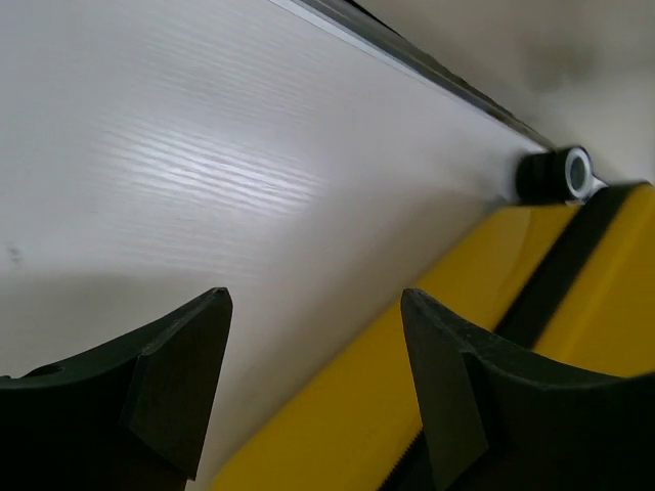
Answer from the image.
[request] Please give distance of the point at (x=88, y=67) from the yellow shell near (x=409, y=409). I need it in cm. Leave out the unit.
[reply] 21
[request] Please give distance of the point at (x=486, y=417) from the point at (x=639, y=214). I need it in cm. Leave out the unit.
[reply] 24
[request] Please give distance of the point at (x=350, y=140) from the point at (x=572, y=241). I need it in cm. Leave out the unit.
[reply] 15
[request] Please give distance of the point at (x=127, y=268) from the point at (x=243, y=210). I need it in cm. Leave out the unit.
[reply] 7
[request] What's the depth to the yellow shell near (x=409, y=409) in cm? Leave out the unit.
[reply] 20
